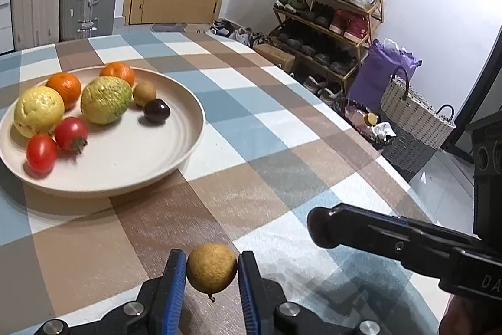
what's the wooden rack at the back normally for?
storing shoes
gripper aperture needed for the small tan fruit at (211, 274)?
2.4 cm
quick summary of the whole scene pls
A gripper is holding a small round tan fruit over a table with a checked cloth in brown, blue and white. A pale plate to the left holds several fruits, including orange, yellow, red and dark ones. Behind the table there's a rack of shoes, a bag and a woven basket on the floor.
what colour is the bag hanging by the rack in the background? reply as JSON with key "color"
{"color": "purple"}
